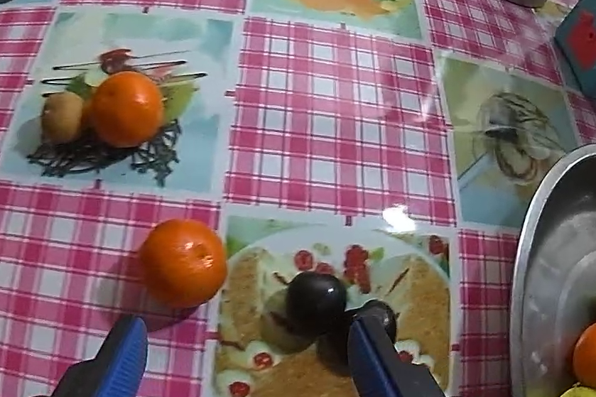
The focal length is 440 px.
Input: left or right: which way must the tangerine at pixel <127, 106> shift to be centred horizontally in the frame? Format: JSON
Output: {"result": "right"}
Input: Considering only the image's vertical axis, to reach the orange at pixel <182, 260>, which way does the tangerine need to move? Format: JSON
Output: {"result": "down"}
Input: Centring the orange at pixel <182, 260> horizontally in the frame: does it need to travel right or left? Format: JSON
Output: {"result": "right"}
